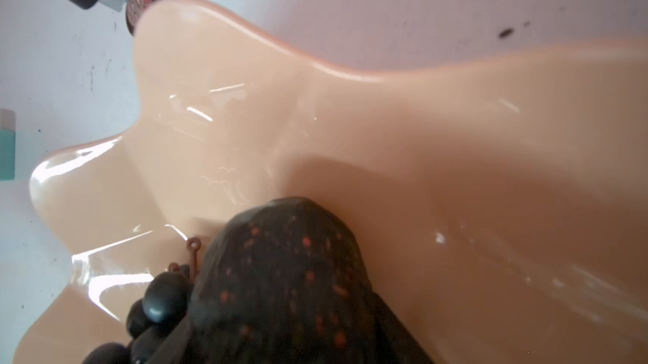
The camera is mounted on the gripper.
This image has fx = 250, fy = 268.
Question: At which pixel can you see a dark avocado, and how far away, in centimeters?
Answer: [286, 271], 6.6cm

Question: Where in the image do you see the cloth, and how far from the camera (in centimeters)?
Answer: No cloth in view.

